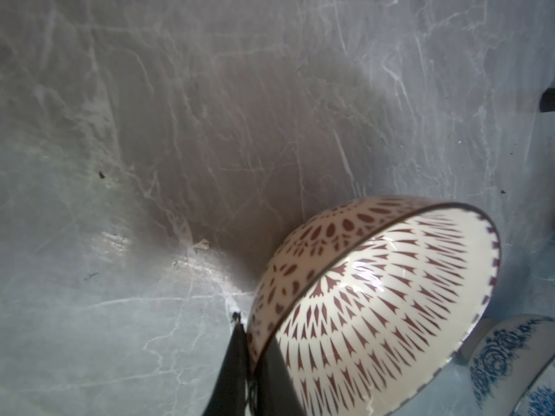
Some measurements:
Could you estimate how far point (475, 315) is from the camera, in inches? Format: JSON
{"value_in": 5}
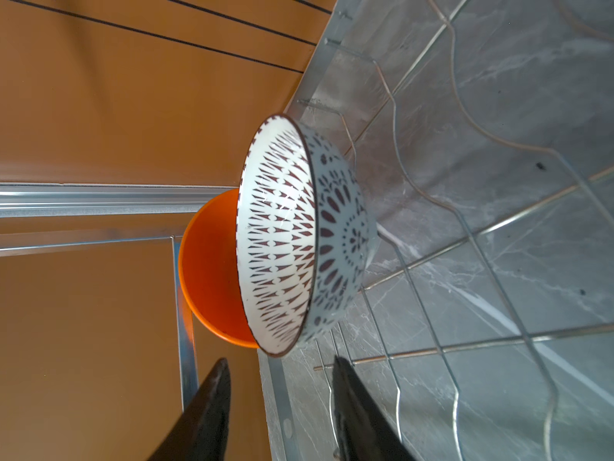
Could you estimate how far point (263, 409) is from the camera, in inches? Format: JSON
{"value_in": 20}
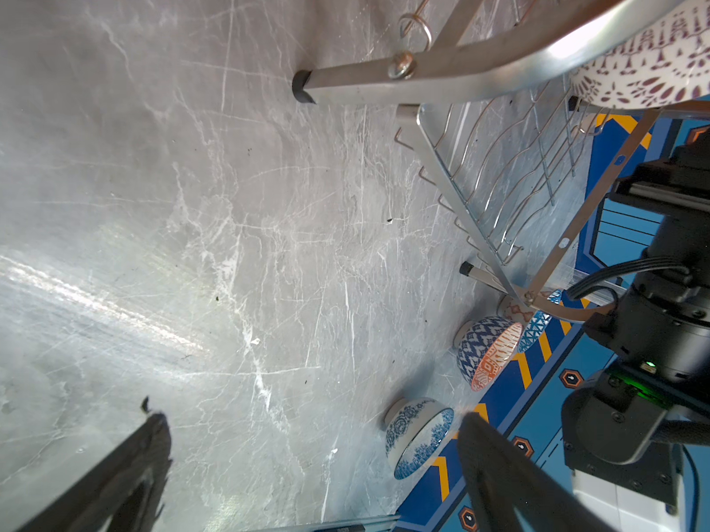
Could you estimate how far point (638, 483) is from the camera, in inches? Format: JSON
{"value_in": 9}
